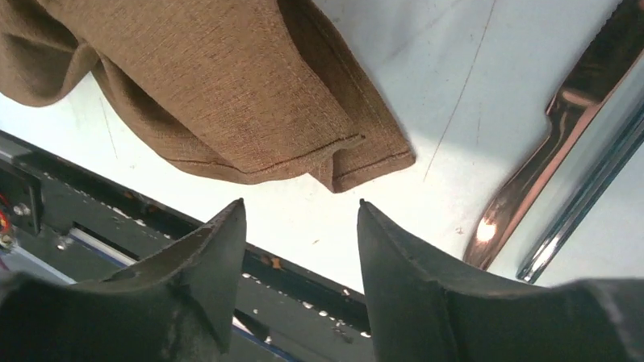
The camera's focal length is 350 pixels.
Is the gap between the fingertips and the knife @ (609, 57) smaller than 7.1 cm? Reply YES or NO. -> NO
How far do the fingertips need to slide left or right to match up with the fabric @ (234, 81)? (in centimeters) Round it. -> My estimate is 3 cm left.
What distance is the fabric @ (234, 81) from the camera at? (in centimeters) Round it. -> Looks like 18 cm.
